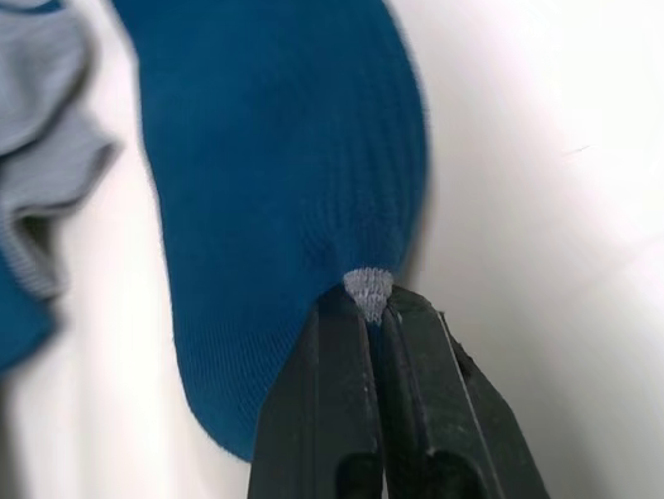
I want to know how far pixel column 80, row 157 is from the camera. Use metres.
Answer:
Roughly 0.16 metres
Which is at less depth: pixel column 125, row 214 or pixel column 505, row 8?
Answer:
Pixel column 505, row 8
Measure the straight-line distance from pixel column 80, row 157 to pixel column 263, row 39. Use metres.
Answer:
Roughly 0.08 metres
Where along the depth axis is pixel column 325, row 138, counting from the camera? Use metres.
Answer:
Roughly 0.11 metres
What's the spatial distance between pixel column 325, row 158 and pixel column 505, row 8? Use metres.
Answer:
Roughly 0.06 metres
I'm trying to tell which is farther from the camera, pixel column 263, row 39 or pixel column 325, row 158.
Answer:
Pixel column 263, row 39
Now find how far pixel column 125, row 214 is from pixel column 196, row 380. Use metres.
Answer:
Roughly 0.06 metres
